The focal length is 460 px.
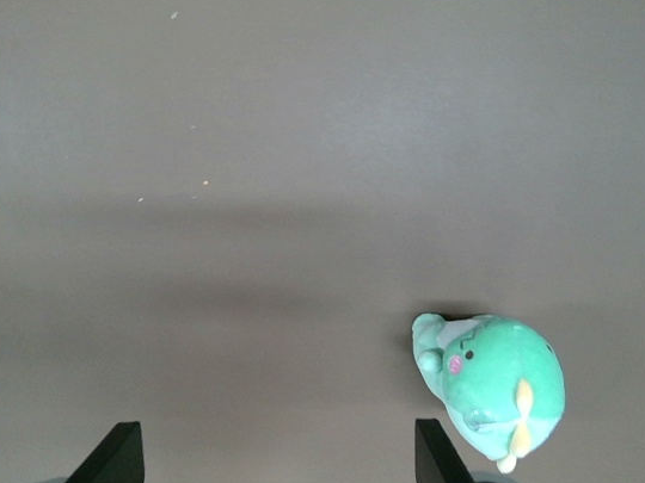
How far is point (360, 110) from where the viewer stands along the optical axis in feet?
1.67

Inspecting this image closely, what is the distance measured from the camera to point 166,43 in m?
0.51

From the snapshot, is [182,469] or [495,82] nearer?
[495,82]

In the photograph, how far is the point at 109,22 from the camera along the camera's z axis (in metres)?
0.50

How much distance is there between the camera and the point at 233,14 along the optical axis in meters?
0.50

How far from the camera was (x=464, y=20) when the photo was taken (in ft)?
1.61

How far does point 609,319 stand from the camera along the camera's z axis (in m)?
0.54

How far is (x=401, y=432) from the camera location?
0.57 m

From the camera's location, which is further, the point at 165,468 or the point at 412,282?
the point at 165,468

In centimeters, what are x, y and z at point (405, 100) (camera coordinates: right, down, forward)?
(8.9, -15.1, 50.5)

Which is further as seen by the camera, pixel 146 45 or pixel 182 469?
pixel 182 469

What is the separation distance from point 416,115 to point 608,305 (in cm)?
31.2

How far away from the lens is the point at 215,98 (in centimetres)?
51.2

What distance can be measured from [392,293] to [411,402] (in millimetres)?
141

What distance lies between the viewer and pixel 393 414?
566 mm

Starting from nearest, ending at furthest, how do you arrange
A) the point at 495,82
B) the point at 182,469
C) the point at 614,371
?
the point at 495,82
the point at 614,371
the point at 182,469

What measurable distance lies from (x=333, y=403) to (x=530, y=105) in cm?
41.0

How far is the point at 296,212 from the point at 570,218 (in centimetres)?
30.5

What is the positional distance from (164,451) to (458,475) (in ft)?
1.88

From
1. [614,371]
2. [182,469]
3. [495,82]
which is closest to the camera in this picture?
[495,82]

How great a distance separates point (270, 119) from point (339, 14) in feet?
0.43

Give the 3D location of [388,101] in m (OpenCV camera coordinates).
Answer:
(0.071, -0.150, 0.506)

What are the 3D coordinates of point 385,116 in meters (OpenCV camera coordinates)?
(0.068, -0.136, 0.509)
